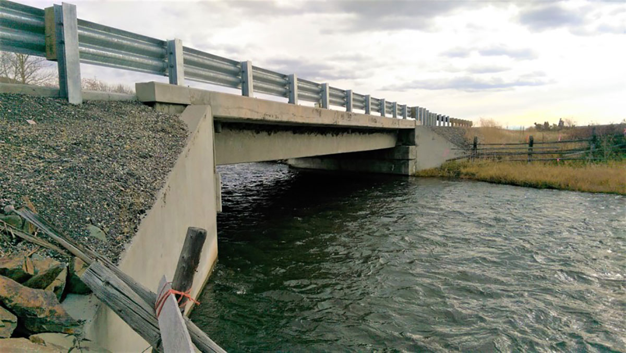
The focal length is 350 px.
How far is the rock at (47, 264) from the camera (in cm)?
261.7
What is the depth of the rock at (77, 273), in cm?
269.3
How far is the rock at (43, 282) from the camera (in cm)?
255.5
